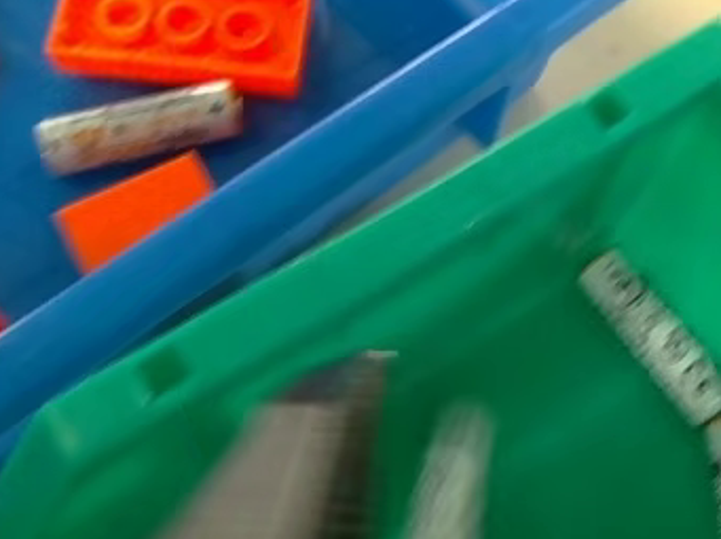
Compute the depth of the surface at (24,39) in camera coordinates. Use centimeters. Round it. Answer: Estimated at 23 cm.
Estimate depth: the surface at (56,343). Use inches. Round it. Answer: It's about 5 in away.
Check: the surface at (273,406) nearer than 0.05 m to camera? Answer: nope
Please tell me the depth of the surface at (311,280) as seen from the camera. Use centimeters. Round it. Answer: Somewhere near 13 cm.
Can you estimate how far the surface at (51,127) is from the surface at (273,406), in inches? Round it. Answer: About 6 in, straight-line.
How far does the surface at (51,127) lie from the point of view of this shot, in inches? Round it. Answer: Close to 8 in.
